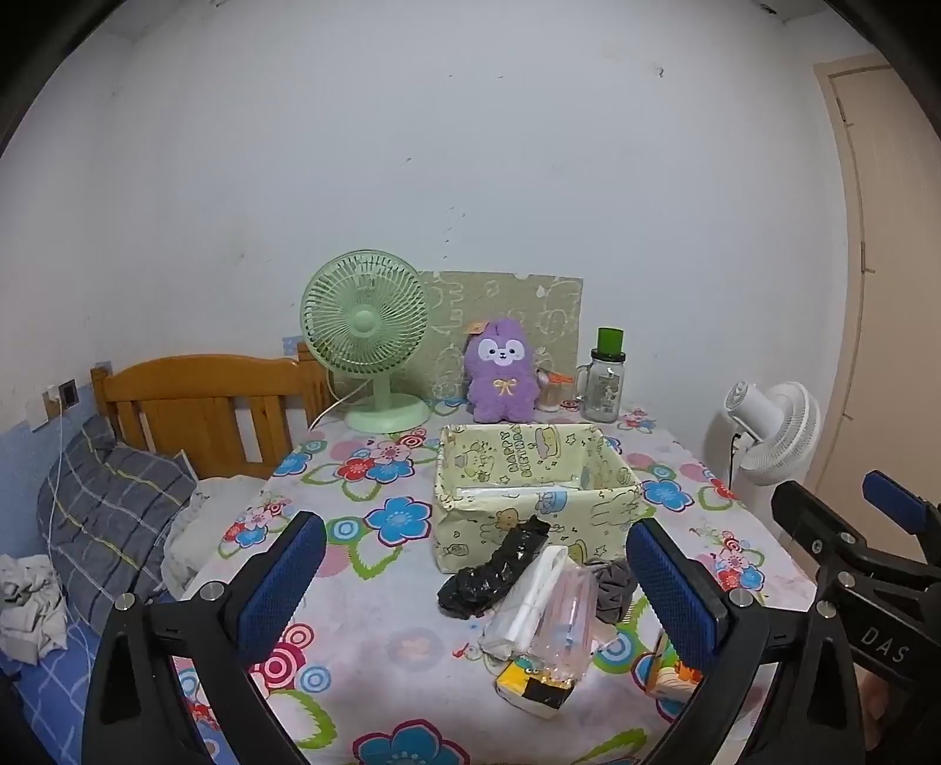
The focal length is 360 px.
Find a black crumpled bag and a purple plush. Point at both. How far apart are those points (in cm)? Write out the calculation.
Black crumpled bag: pixel (500, 568), depth ≈ 27.6 cm
Purple plush: pixel (503, 371), depth ≈ 68.7 cm
Difference across the image ≈ 20.7 cm
Depth difference = 68.7 - 27.6 = 41.1 cm
Distance = sqrt(difference across the image^2 + depth difference^2) = sqrt(20.7^2 + 41.1^2) = 46.0 cm
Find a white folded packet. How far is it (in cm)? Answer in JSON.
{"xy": [524, 606], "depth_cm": 22.1}
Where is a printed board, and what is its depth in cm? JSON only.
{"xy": [530, 306], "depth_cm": 76.1}
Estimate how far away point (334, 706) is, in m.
0.189
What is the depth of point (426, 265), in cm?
71.7
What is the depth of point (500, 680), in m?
0.206
